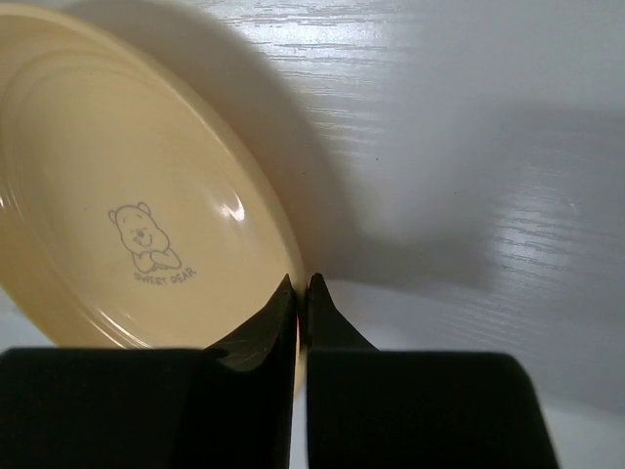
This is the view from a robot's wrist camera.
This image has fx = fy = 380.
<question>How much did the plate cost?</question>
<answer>The photo doesn't show what the plate cost, so I can't tell.</answer>
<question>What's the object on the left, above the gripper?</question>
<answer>A cream-coloured plate</answer>
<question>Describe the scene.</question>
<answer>A cream or pale yellow plate with a bear drawing printed on it is at the left, above a pale surface with a faint wood-grain texture. The black gripper fingers at the bottom meet at the plate's rim. Soft shadows fall across the surface to the right.</answer>
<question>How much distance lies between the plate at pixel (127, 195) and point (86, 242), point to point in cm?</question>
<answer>5.2 cm.</answer>
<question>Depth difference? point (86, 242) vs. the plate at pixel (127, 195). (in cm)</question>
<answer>3.0 cm.</answer>
